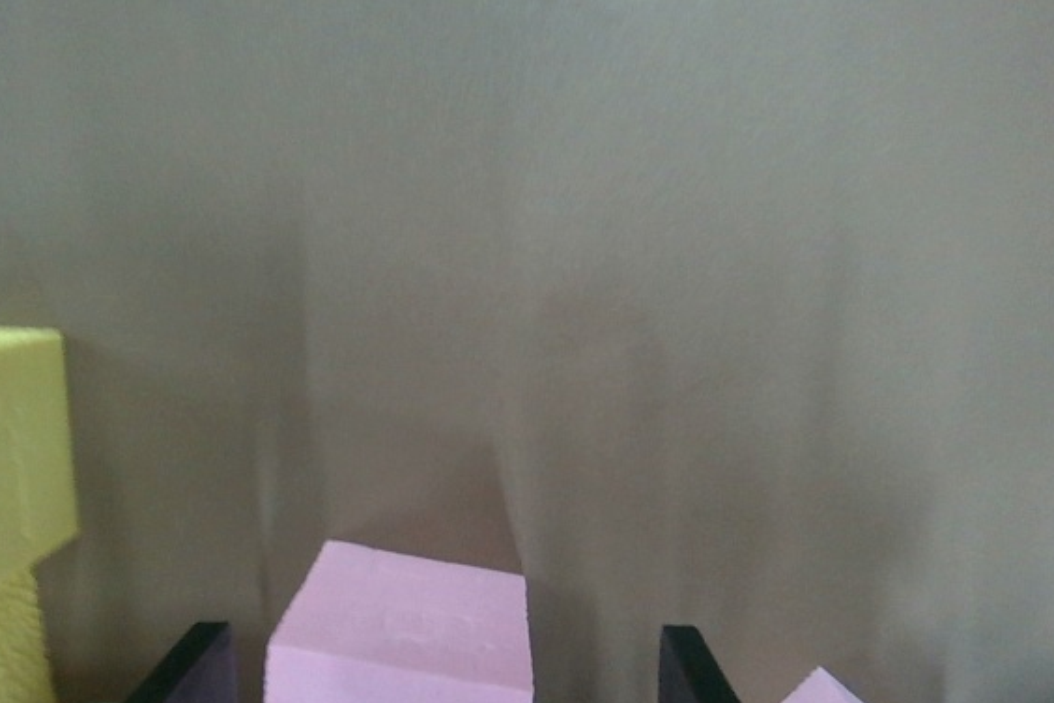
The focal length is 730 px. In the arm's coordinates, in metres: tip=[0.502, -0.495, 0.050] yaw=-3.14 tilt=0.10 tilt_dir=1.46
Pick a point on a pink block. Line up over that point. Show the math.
Pink block: at (400, 655)
Where the gripper would land: (446, 667)
Error right in the image ≈ -0.009 m
Error up in the image ≈ 0.005 m
Image right, in the arm's axes = (cos(yaw), sin(yaw)) = (cos(-3.14), sin(-3.14)) = (-1.000, -0.002)
Image up, in the arm's axes = (-sin(yaw), cos(yaw)) = (0.002, -1.000)
Move = error right * image right + error up * image up = -0.009 * (-1.000, -0.002) + 0.005 * (0.002, -1.000) = (0.009, -0.005) m
Goal = tip + move = (0.502, -0.495) + (0.009, -0.005) = (0.511, -0.500) m
Length of the move = sqrt(0.009^2 + (-0.005)^2) = 0.010 m
Lined up to begin with (within 0.02 m)? 0.010 < 0.02, so yes
